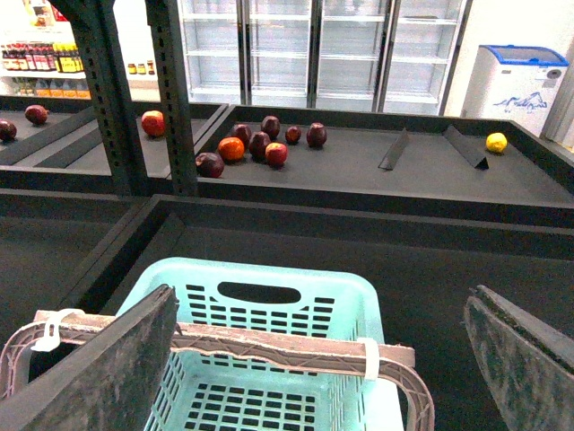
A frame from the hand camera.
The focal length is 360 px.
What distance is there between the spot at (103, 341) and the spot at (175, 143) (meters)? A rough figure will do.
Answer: 0.77 meters
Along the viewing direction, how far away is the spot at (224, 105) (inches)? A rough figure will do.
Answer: 61 inches
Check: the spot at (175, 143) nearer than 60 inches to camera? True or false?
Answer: true
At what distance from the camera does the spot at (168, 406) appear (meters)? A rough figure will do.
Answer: 0.46 meters
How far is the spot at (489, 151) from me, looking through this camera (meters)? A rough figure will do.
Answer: 1.35 meters
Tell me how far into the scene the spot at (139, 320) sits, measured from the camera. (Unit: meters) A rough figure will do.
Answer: 0.08 meters
